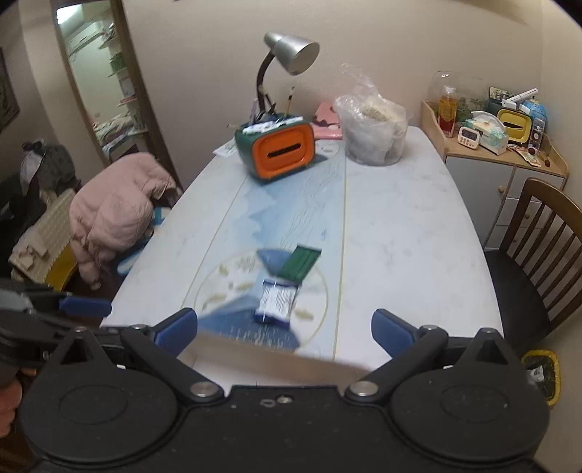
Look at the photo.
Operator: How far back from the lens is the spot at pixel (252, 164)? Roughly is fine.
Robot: The spot at pixel (252, 164) sits 69 cm from the camera.
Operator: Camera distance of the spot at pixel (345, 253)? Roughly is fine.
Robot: From the viewpoint of this photo, the spot at pixel (345, 253) is 53 cm away.
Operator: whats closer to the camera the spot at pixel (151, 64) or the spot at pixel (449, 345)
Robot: For the spot at pixel (151, 64) versus the spot at pixel (449, 345), closer to the camera is the spot at pixel (449, 345).
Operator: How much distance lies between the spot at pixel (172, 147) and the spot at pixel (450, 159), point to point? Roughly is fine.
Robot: The distance from the spot at pixel (172, 147) to the spot at pixel (450, 159) is 130 cm.
